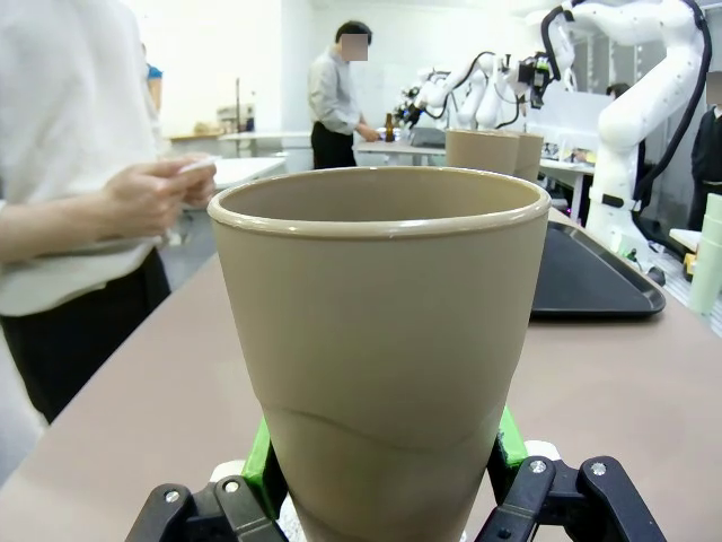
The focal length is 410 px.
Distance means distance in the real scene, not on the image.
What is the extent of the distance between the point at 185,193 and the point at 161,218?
0.148 ft

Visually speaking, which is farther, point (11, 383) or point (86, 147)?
point (11, 383)

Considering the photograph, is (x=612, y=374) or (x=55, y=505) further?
(x=612, y=374)

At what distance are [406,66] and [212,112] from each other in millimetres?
2385

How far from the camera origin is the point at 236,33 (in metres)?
3.53

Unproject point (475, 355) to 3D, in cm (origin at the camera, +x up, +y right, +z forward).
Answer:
(-1.5, 2.2, 7.6)

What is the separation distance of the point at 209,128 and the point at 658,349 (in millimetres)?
4516

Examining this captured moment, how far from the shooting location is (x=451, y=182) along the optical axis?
4.66 inches

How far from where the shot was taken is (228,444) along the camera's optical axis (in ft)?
0.73

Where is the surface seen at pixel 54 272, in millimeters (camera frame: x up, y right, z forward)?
(6, -376, 411)

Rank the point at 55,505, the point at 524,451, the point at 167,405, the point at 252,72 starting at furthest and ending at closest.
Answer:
the point at 252,72, the point at 167,405, the point at 55,505, the point at 524,451

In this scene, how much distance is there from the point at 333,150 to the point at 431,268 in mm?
2509

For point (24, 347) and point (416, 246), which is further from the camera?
point (24, 347)

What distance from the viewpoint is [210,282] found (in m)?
0.44

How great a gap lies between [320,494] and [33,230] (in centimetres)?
45.4

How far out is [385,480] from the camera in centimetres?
8.7

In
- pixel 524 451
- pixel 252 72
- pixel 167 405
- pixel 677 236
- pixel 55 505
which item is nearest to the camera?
pixel 524 451

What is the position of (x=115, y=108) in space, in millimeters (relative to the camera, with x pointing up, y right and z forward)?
(235, -340, 471)

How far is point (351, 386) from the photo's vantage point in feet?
0.24

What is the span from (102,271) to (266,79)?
373.3cm

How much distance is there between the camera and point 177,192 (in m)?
0.44

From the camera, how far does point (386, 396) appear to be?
75mm

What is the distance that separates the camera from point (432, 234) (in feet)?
0.20
